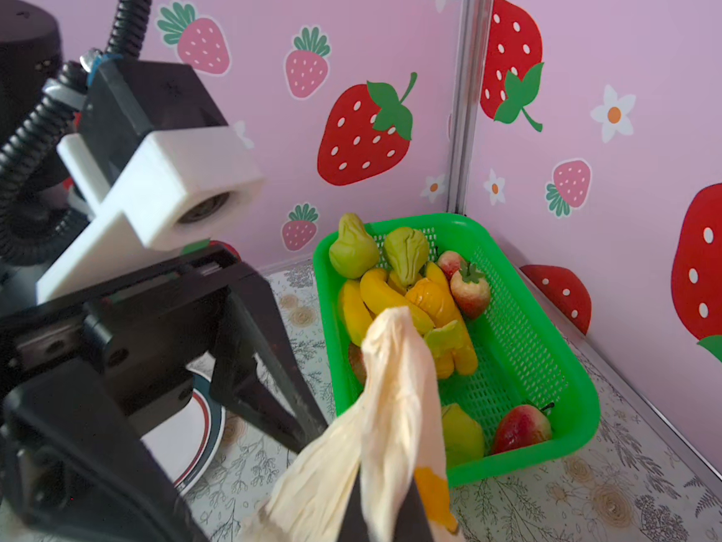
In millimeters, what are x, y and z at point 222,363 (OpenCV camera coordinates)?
(-65, 40, 207)

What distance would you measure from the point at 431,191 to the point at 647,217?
0.420 metres

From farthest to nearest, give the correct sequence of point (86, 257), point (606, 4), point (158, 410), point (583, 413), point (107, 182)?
1. point (606, 4)
2. point (583, 413)
3. point (158, 410)
4. point (86, 257)
5. point (107, 182)

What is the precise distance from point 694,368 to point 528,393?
188 millimetres

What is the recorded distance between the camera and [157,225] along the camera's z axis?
0.115 meters

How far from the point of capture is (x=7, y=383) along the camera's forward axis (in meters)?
0.144

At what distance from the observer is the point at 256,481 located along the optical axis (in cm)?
48.3

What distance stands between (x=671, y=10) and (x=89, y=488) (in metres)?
0.572

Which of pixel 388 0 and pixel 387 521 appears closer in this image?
pixel 387 521

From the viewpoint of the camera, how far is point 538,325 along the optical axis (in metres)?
0.495

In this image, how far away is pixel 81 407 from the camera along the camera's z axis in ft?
0.445

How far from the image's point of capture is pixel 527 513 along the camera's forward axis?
1.451ft

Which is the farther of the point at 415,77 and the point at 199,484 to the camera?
the point at 415,77

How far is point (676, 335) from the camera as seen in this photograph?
0.480 m

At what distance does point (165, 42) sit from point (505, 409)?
61.2cm

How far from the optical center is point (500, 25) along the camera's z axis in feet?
2.034

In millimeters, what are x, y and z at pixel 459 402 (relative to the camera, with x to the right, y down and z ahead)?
(126, 152, 528)

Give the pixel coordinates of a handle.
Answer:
(395, 367)
